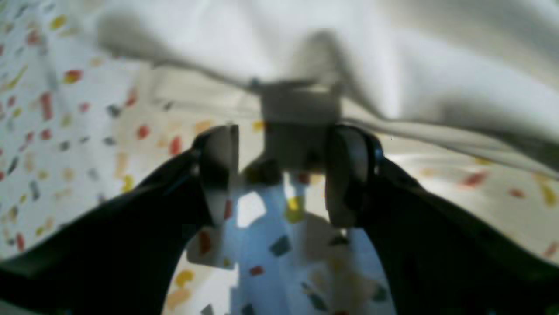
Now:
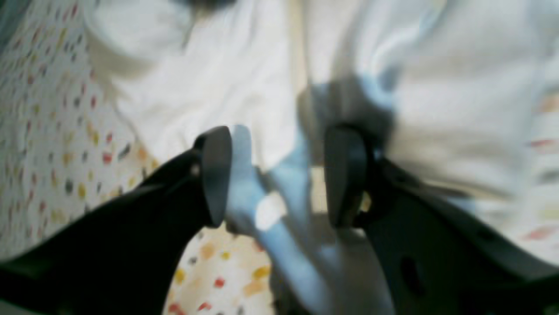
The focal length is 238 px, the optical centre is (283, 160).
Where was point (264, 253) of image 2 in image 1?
hidden
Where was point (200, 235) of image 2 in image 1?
hidden
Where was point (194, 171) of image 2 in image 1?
on the gripper
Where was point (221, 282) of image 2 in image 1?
hidden
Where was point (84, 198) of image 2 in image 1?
out of view
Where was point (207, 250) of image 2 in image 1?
hidden
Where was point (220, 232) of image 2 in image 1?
hidden
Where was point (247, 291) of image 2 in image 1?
hidden
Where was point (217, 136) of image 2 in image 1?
on the gripper
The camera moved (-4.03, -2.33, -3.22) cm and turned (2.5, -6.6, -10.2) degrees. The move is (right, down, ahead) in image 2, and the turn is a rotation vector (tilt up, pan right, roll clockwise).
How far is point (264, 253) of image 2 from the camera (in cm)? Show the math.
Same point in image 1: hidden, so can't triangulate
Depth ~ 16.2 cm
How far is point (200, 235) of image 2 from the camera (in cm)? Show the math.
Same point in image 1: hidden, so can't triangulate
Depth ~ 18.4 cm
